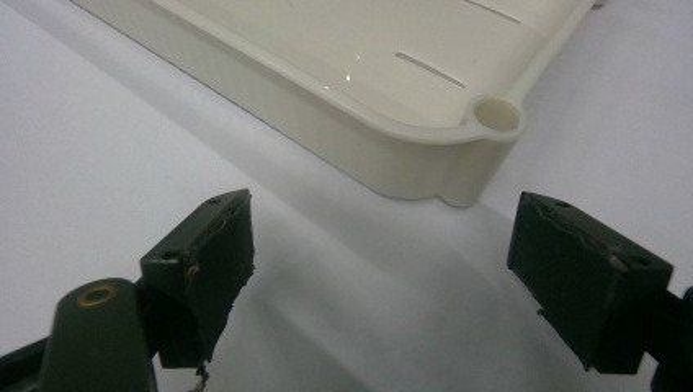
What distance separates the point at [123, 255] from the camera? roughly 12.0 cm
